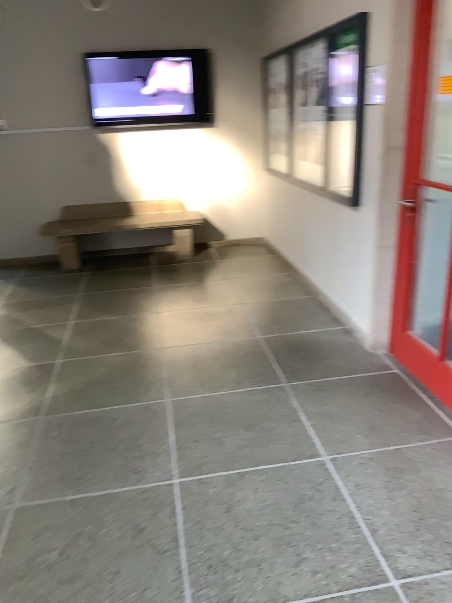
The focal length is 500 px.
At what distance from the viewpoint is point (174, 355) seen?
3.36 meters

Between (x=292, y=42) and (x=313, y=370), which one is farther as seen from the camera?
(x=292, y=42)

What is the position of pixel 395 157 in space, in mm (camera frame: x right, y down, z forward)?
(912, -767, 2719)

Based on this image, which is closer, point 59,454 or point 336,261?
point 59,454

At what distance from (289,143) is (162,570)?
146 inches

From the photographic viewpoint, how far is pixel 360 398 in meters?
2.77

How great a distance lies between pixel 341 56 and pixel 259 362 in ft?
6.72

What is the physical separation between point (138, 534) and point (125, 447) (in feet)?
1.86

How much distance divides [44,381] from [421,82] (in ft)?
8.87

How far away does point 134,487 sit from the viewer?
219 centimetres

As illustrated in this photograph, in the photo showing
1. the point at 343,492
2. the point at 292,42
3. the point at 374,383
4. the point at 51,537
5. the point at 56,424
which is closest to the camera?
the point at 51,537

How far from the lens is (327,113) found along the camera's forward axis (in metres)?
3.56

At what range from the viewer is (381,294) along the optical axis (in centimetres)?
309

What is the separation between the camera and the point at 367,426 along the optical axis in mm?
2514

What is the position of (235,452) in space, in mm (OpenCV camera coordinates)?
(40, 721, 2379)

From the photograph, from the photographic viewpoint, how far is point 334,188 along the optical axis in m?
3.60

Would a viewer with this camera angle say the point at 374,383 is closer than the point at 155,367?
Yes

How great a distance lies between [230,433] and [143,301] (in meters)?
2.07

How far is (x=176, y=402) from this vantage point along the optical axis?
9.22 feet

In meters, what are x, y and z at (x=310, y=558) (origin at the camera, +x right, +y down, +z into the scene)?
(0.30, 0.93, 1.80)

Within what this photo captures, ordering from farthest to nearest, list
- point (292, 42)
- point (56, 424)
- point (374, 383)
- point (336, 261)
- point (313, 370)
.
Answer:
point (292, 42), point (336, 261), point (313, 370), point (374, 383), point (56, 424)

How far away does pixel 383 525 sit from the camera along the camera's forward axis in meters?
1.92

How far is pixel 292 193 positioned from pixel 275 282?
850 millimetres
